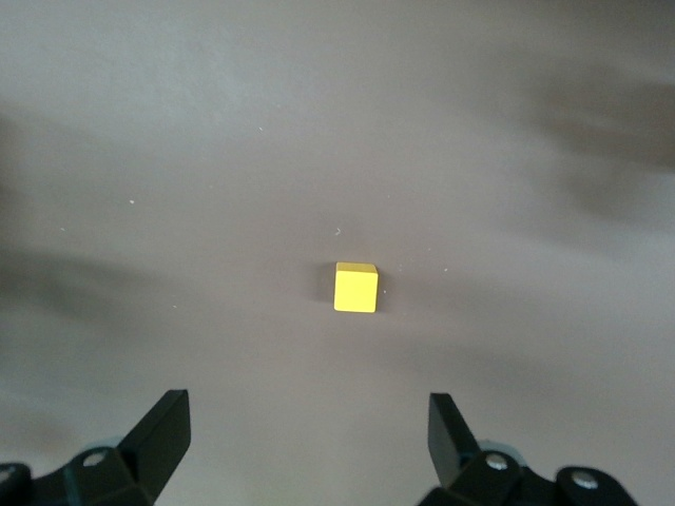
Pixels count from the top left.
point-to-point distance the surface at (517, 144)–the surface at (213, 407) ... 0.534 meters
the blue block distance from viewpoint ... Not visible
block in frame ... Y
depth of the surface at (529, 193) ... 0.503 meters
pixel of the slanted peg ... No slanted peg in view
